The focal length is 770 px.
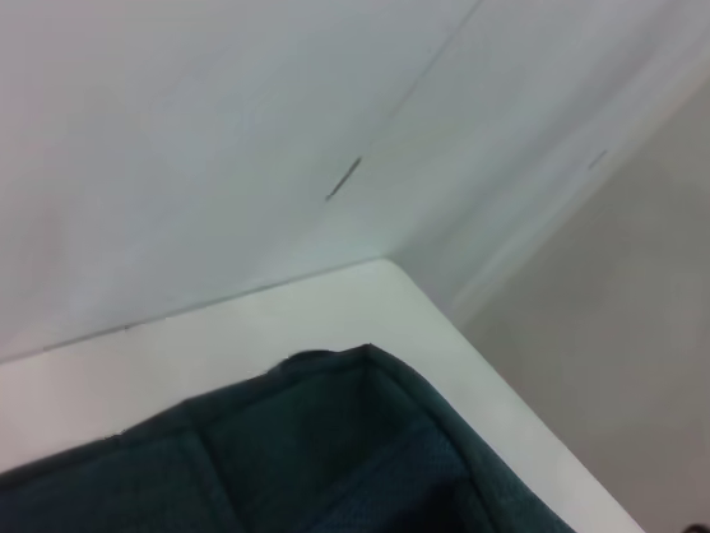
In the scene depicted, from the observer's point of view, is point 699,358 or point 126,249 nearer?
point 126,249

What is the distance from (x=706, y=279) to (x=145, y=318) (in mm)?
1359

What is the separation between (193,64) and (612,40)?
555 mm

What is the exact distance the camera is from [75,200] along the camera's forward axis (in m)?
0.38

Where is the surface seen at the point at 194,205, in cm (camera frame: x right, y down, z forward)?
(-9.6, -3.6, 46.3)

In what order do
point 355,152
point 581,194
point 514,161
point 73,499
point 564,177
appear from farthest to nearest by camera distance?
1. point 581,194
2. point 564,177
3. point 514,161
4. point 355,152
5. point 73,499

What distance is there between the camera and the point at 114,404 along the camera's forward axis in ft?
1.57

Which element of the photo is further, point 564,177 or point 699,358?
point 699,358

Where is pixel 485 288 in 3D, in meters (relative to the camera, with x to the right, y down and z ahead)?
(0.266, 0.046, 1.586)

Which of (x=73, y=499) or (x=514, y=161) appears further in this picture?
(x=514, y=161)

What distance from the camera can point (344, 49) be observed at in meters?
0.44

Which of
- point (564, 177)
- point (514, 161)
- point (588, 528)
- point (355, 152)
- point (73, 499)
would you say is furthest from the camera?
point (564, 177)

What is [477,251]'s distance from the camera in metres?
1.19

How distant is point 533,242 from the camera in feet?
5.15

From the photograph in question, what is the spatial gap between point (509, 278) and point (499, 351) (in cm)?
18.4

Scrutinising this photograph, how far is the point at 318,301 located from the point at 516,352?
118.6 cm

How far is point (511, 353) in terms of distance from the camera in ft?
5.91

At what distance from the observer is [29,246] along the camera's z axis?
1.254 feet

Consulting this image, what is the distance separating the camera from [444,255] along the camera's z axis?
3.417 ft

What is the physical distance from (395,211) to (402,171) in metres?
0.08

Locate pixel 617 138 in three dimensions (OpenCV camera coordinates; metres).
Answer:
(0.431, -0.211, 1.276)

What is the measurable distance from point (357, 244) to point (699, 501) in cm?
132.5

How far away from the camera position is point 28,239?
0.38 m
